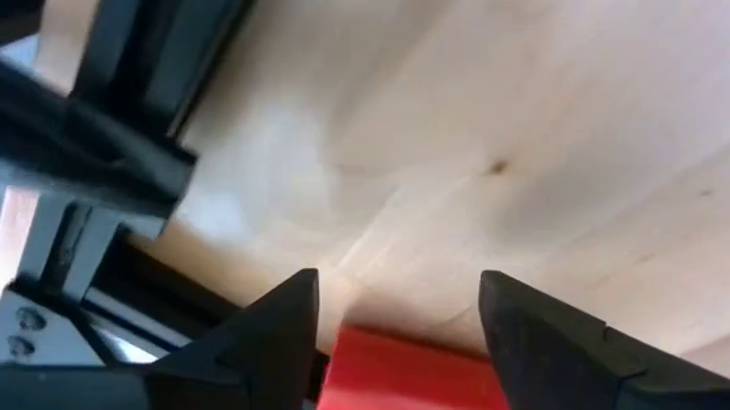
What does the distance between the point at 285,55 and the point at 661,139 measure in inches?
3.40

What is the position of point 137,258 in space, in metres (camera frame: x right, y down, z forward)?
(-0.075, 0.017, 0.135)

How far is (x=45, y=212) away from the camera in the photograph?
0.342 ft

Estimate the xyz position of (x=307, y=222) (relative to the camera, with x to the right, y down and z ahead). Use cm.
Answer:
(-1.7, 0.5, 12.4)

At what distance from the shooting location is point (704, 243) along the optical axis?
11.2cm

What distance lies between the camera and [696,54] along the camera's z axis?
0.086 metres

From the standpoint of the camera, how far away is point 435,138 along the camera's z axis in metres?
0.104

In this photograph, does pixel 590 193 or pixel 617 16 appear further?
pixel 590 193

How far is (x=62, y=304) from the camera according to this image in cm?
12.6

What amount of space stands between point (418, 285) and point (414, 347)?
0.082 feet

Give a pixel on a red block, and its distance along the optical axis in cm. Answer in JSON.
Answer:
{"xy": [412, 385], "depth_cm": 13.4}

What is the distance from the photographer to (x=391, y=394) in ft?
0.430

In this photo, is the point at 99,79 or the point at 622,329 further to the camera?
the point at 622,329

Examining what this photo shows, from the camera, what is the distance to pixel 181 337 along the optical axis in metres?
0.130

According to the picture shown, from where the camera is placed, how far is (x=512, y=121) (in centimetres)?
9.9

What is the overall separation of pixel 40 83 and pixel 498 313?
0.105 metres

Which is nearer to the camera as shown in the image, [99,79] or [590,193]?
[99,79]

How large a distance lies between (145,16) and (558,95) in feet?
0.277
